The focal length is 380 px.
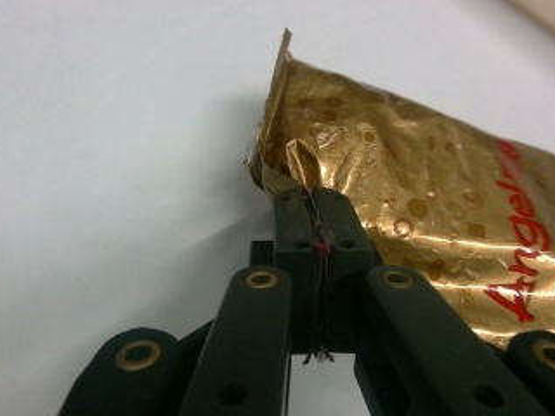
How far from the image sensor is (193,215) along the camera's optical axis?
124 mm

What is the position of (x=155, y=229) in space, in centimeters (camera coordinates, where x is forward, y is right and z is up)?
(11.9, -3.9, -0.7)

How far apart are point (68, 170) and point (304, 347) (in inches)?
3.83

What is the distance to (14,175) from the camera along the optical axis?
12.0 centimetres

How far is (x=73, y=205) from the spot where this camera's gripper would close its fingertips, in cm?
7.4

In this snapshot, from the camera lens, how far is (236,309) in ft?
0.21

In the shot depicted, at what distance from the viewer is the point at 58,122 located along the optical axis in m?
0.13

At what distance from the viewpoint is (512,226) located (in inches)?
3.61

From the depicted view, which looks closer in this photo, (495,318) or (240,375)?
(240,375)

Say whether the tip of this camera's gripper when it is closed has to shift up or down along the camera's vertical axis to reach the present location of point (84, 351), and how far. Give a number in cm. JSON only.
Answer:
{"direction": "down", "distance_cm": 3.2}

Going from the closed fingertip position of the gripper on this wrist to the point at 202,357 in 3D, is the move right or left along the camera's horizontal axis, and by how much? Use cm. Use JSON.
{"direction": "left", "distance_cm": 1.9}

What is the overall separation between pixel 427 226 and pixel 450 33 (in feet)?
0.51

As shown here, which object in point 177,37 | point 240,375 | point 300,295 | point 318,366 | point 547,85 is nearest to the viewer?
point 240,375

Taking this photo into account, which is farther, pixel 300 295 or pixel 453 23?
pixel 453 23

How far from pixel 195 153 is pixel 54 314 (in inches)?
2.67

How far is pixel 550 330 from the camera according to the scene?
8.5cm

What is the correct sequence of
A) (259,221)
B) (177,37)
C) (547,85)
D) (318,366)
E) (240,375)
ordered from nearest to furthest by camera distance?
(240,375) → (318,366) → (259,221) → (177,37) → (547,85)

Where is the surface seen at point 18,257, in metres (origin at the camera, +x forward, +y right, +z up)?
(0.108, -0.076, -0.014)

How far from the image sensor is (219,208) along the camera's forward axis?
0.415ft

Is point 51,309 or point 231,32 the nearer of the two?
point 51,309

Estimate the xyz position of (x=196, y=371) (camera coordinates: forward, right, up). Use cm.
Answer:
(5.2, -1.1, -2.3)

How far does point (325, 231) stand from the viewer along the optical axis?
81 mm

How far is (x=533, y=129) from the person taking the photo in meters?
0.17

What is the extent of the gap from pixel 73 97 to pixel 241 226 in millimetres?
82

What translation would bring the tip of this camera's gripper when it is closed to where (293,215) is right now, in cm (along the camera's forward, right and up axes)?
(-2.7, -0.5, 0.5)

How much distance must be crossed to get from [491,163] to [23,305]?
13.3 centimetres
